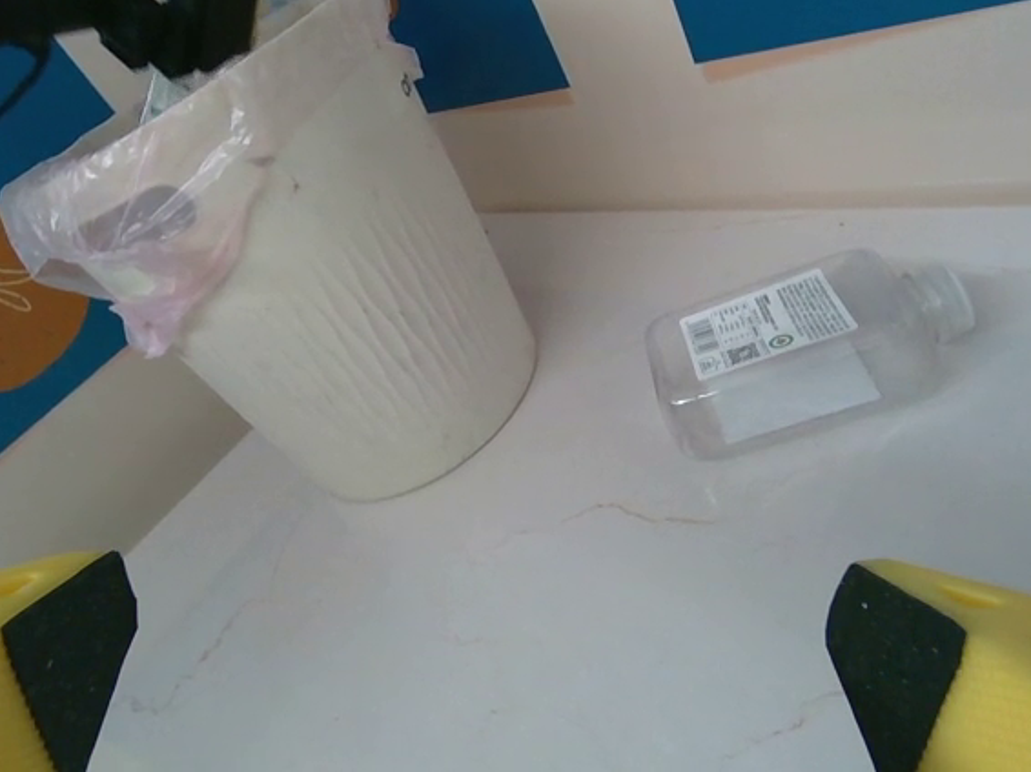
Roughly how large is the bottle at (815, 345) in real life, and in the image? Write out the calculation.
Real size ≈ 16.0 cm
Opposite edges: (659, 393), (967, 299)
Size in pixels = √((967 − 659)² + (393 − 299)²) = 322 px
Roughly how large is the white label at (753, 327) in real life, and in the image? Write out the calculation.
Real size ≈ 8.3 cm
Opposite edges: (687, 349), (838, 299)
Size in pixels = √((838 − 687)² + (349 − 299)²) = 159 px
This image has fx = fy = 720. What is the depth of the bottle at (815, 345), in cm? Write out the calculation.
Distance = focal length × real size ÷ size in pixels = 720 × 16.0 ÷ 322 = 35.8 cm
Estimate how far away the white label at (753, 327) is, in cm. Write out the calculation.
Distance = focal length × real size ÷ size in pixels = 720 × 8.3 ÷ 159 = 37.6 cm
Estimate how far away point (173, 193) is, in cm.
36.2
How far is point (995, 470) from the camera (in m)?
0.33
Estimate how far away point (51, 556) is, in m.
0.65
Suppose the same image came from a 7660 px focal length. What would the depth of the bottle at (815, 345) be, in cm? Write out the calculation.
Distance = focal length × real size ÷ size in pixels = 7660 × 16.0 ÷ 322 = 380.6 cm
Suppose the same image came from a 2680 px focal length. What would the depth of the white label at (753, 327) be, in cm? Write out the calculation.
Distance = focal length × real size ÷ size in pixels = 2680 × 8.3 ÷ 159 = 139.9 cm
